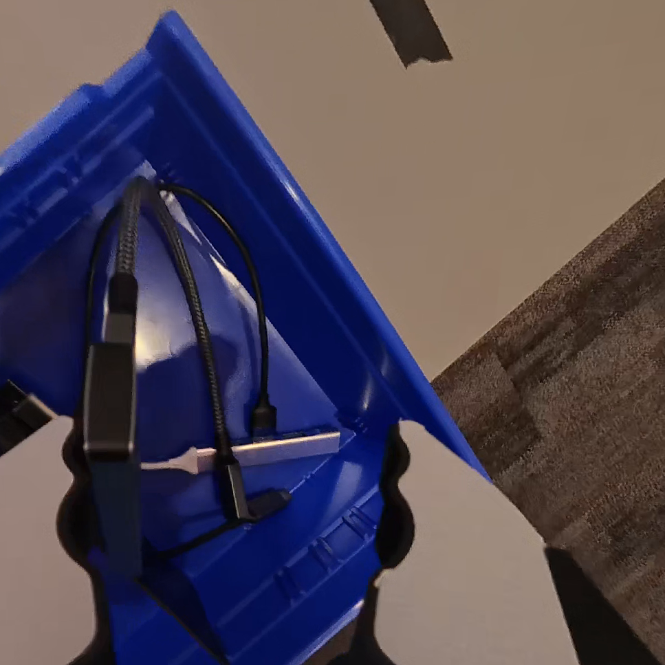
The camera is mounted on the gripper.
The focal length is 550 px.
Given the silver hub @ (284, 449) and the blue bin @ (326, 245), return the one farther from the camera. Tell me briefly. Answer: the silver hub
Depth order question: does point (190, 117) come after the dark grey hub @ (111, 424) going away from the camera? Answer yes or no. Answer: yes
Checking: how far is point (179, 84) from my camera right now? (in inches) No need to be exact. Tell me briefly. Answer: Somewhere near 8 in.
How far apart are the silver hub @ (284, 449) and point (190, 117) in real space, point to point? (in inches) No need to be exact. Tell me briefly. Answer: Roughly 6 in in a straight line.
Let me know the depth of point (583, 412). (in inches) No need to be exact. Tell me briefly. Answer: Point (583, 412) sits about 54 in away.
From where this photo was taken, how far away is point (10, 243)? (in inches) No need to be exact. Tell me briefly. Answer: Looks like 9 in.
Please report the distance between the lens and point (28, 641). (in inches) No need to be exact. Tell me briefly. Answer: Its depth is about 2 in.
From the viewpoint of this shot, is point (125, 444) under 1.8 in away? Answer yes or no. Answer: no
